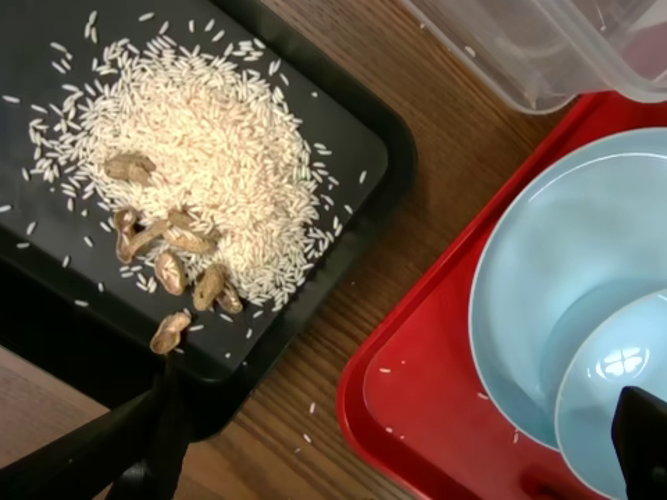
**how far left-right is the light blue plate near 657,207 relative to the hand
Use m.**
right: 0.141 metres

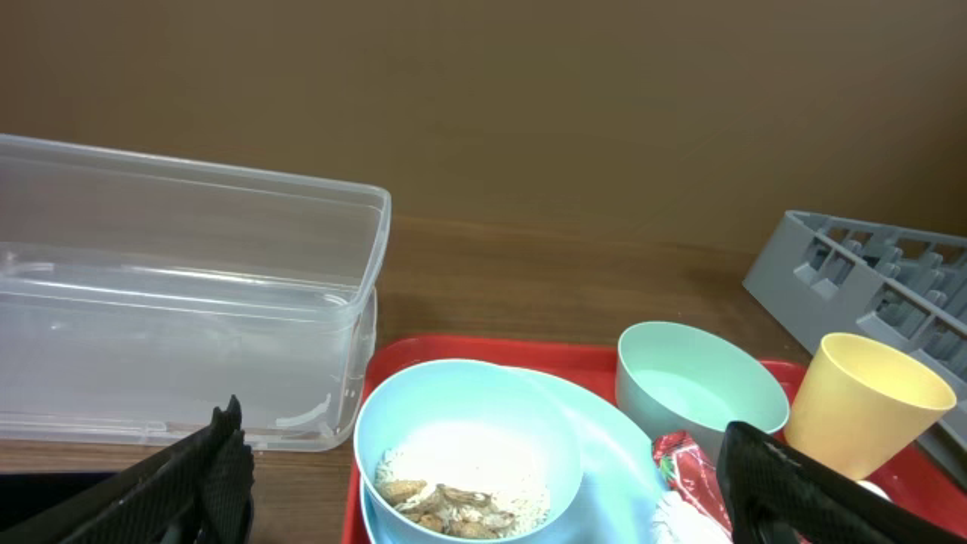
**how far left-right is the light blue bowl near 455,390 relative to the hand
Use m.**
left: 0.018 metres

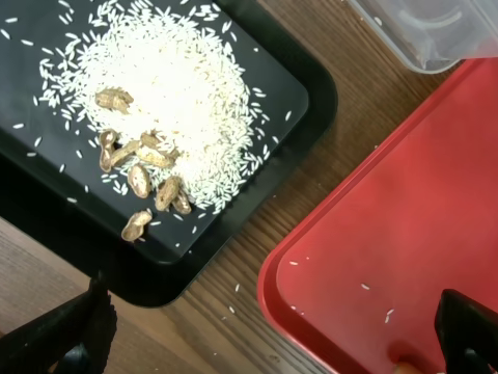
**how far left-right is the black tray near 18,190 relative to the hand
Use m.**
left: 0.166 metres

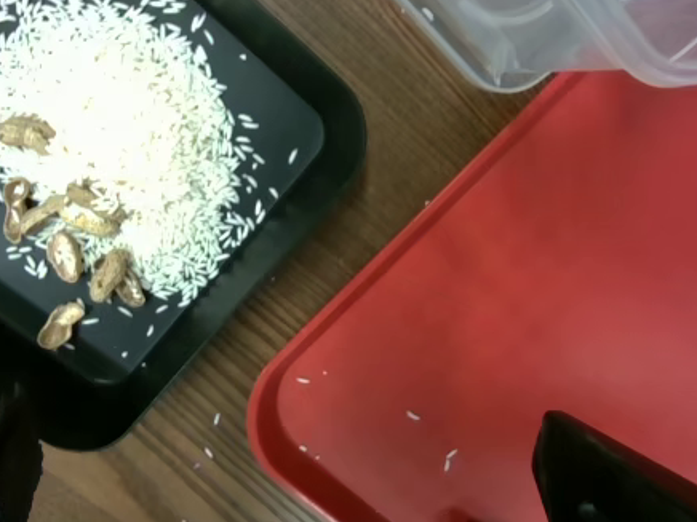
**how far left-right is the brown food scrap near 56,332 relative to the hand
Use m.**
left: 0.105 metres

